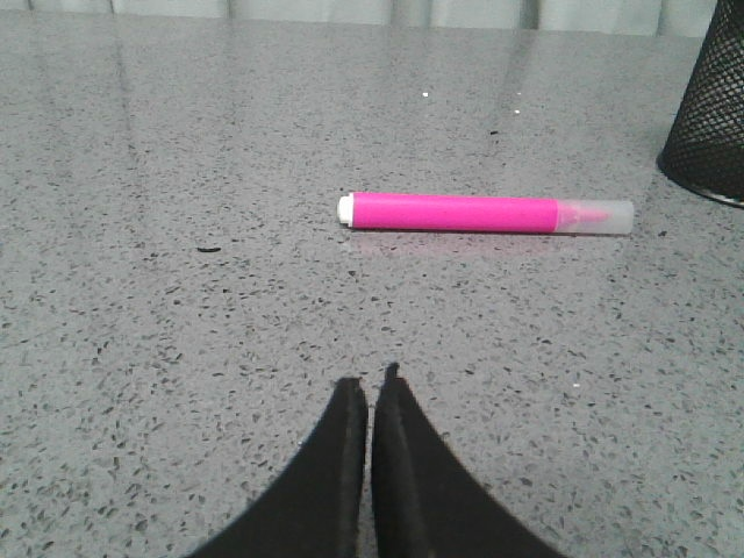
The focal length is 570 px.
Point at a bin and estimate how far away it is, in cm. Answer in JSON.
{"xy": [709, 105], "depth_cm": 30.0}
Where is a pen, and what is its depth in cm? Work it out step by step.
Pixel: (487, 214)
Endpoints: (337, 210), (633, 219)
Size in the image = sqrt((633 - 337)**2 + (219 - 210)**2) = 296 px
Real size ~ 13.4 cm
Distance from the camera = focal length * real size / size in the image = 570 * 13.4 / 296 = 25.8 cm
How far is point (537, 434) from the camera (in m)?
0.170
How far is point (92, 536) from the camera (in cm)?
13.8
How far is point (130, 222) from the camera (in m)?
0.252
